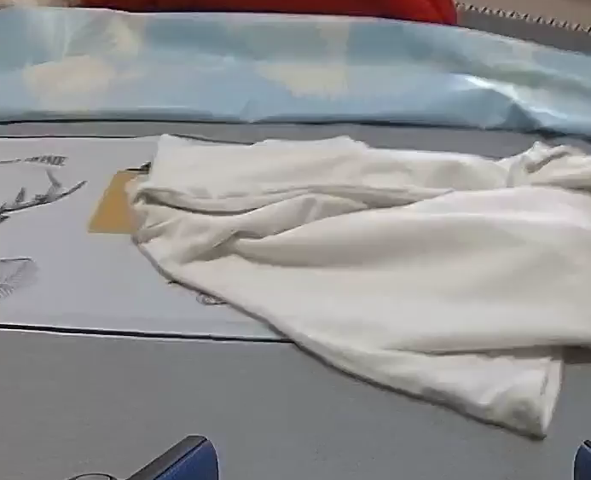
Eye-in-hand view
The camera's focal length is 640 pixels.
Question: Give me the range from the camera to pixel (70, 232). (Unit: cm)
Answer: 54.0 centimetres

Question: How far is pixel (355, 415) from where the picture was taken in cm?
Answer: 38.0 centimetres

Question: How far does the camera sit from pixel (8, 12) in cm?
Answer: 84.1 centimetres

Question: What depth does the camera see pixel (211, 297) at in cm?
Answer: 47.4 centimetres

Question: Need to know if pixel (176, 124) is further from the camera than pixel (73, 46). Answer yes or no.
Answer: no

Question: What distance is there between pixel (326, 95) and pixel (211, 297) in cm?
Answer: 40.0 centimetres

